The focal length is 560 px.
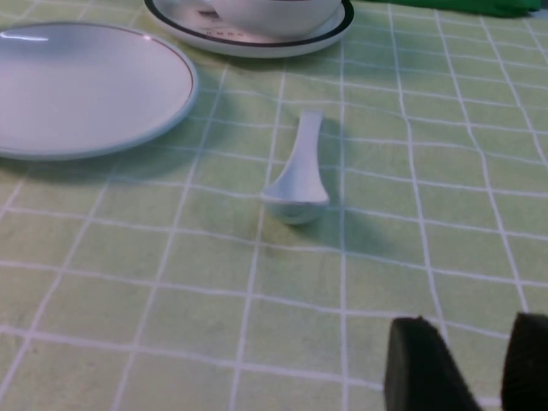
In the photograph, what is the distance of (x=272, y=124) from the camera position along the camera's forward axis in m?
0.402

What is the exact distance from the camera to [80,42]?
1.447 ft

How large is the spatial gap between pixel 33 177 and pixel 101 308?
11.2 centimetres

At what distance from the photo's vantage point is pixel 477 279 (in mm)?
306

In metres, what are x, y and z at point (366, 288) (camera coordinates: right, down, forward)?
(0.048, 0.044, 0.293)

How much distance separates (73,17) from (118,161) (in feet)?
0.713

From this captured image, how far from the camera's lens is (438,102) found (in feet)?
1.473

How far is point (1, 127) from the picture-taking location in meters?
0.356

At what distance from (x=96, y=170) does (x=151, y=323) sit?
0.404 feet

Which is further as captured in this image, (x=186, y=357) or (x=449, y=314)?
(x=449, y=314)

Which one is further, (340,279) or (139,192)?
(139,192)

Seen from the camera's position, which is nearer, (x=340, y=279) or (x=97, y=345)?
(x=97, y=345)

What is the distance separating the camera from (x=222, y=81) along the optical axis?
44.2 centimetres

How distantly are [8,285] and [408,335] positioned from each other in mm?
231

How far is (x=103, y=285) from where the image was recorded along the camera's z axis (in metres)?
0.278

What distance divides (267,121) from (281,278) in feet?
0.491

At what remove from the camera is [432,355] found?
0.095m

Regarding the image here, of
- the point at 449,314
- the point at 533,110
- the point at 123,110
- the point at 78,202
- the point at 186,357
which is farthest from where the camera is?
the point at 533,110

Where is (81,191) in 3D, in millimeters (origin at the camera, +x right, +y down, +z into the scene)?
(-113, -8, 329)

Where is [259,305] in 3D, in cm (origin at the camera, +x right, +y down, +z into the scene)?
(-0.7, 5.0, 27.7)

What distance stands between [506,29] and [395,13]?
113mm

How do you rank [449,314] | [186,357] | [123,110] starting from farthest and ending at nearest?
1. [123,110]
2. [449,314]
3. [186,357]

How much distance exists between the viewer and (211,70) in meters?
0.455
